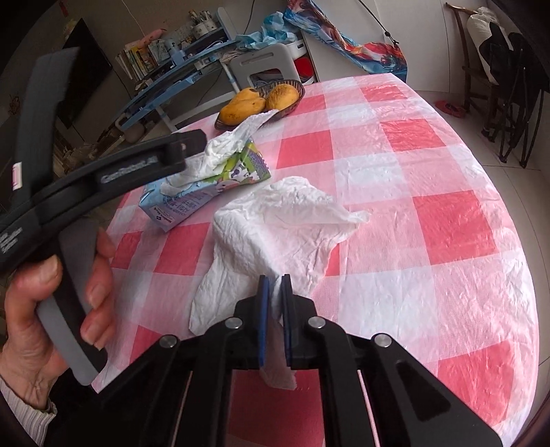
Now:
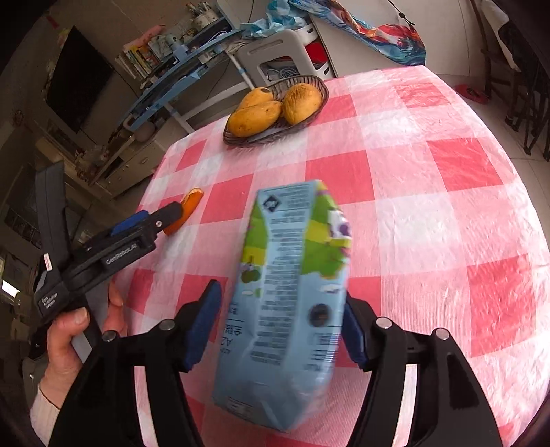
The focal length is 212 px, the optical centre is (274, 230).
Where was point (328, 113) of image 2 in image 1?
[303, 108]
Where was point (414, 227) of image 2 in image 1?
[364, 174]
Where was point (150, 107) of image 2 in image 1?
[144, 107]
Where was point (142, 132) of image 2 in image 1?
[132, 133]
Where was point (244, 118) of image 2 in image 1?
[234, 109]
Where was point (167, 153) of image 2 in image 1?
hidden
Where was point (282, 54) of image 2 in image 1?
[271, 67]
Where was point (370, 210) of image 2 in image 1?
[329, 165]
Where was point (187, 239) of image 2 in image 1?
hidden
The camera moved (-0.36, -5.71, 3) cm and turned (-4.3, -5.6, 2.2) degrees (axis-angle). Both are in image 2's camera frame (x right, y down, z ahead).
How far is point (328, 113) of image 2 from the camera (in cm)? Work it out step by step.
In image 1: (303, 108)
Lens distortion: too large to triangulate
Estimated depth ≈ 20.6 cm
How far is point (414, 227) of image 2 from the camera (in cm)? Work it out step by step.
In image 1: (364, 174)
Lens distortion: too large to triangulate
Estimated depth ≈ 11.2 cm
